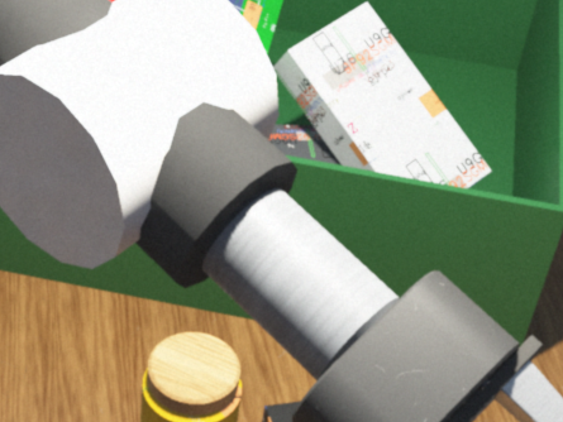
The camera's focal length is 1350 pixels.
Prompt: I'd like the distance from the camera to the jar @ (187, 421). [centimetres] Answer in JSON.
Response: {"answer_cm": 83.2}

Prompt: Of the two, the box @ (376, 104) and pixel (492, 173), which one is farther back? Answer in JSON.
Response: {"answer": "pixel (492, 173)"}

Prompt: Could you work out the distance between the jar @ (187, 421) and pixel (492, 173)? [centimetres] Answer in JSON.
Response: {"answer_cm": 49.8}

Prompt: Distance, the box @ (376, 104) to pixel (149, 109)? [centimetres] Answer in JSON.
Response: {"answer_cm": 55.2}

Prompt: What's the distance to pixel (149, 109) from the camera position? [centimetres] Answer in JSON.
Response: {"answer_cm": 53.5}

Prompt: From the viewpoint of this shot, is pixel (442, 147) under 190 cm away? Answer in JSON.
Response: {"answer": true}

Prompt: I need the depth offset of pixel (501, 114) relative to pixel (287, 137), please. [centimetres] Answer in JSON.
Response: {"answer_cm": 18.5}

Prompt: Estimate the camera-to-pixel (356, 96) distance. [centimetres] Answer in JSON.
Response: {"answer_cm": 106.6}

